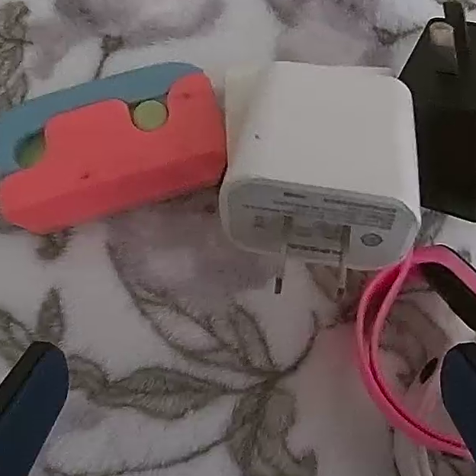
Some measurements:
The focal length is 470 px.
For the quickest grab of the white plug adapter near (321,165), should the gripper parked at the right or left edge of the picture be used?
right
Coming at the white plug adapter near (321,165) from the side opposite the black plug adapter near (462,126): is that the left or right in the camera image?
left
